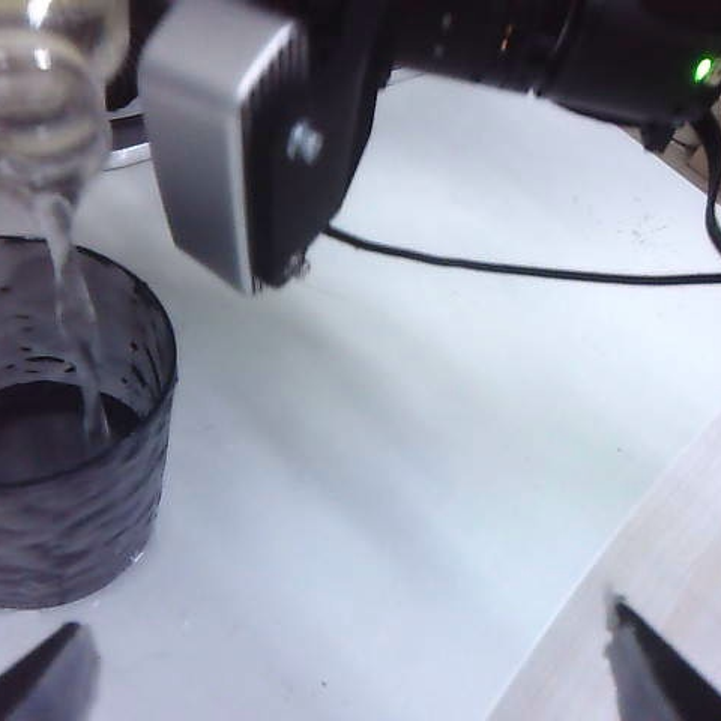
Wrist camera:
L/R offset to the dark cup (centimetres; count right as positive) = -9.5
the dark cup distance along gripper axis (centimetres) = 7.2
